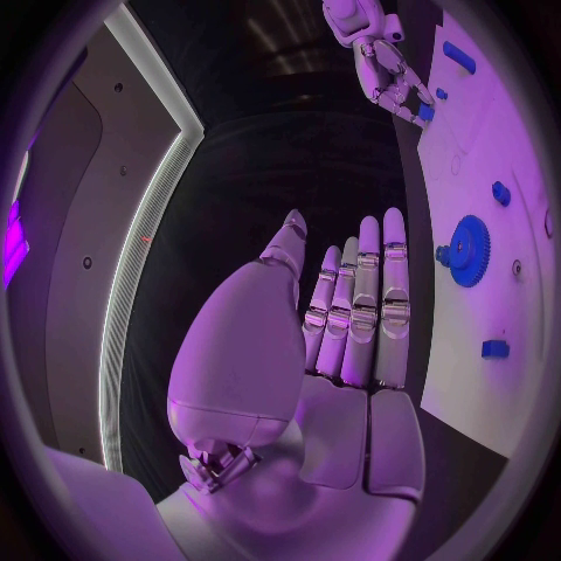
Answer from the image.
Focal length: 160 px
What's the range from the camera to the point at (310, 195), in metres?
0.611 m
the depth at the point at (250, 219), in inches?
26.7 in
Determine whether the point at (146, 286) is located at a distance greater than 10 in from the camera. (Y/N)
Y
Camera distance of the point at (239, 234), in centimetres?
68.1 cm
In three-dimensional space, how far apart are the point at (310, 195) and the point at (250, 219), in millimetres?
270 mm
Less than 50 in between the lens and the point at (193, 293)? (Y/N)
Y
